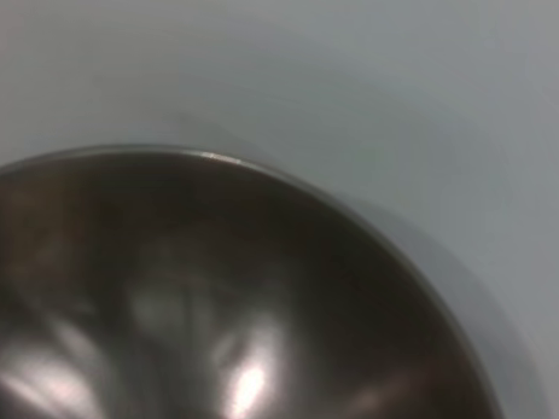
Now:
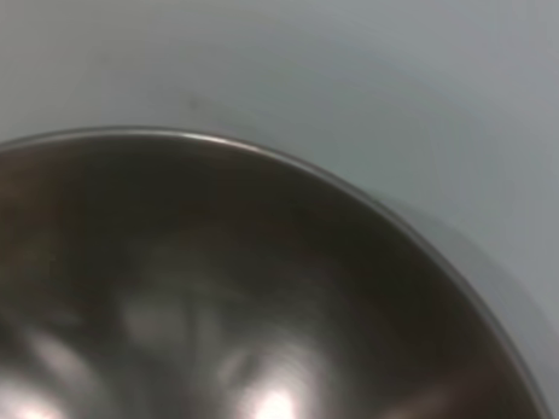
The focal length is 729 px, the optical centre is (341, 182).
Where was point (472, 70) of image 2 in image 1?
[429, 84]
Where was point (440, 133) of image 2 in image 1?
[401, 141]
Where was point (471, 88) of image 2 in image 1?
[428, 101]
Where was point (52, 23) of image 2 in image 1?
[50, 46]
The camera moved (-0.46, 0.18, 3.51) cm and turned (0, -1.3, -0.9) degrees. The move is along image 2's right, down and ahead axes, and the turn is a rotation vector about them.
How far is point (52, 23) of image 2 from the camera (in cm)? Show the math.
Match in image 1: (50, 46)
Lens distortion: small
Without the rotation = (50, 46) rotated by (0, 1.3, 0.9) degrees = (71, 43)
Parallax in y = 43 − 23 = 20 px
Pixels from centre = 43 − 182 = -139 px
Depth = (focal length × move down − pixels from centre × move ahead) ÷ parallax = (729 × 0.18 − (-139) × 3.51) ÷ 20 = (131.22 − (-487.89)) ÷ 20 = 619.11 ÷ 20 = 31.0 cm
